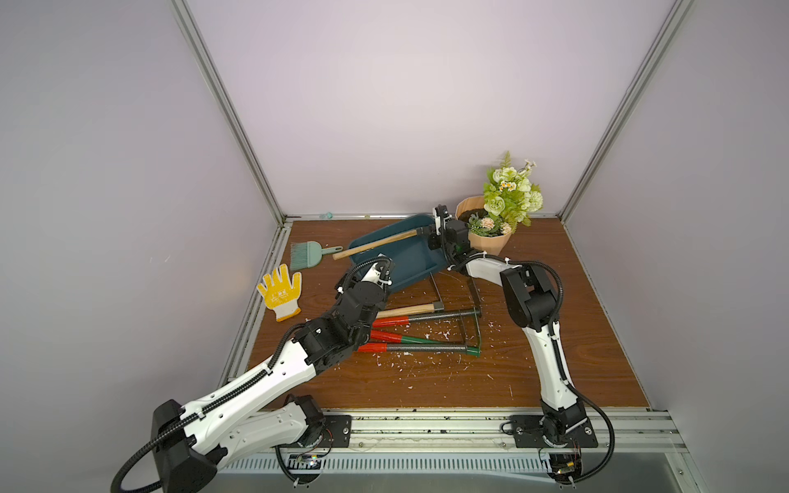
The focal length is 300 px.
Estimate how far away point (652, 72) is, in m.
0.805
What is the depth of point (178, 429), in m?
0.396
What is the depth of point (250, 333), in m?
0.953
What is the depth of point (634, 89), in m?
0.847
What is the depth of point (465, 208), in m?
1.067
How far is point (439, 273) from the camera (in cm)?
104.4
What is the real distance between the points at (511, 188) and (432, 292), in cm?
41.3
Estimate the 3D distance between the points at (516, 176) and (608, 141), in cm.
36.6
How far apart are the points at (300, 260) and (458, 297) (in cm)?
58.7
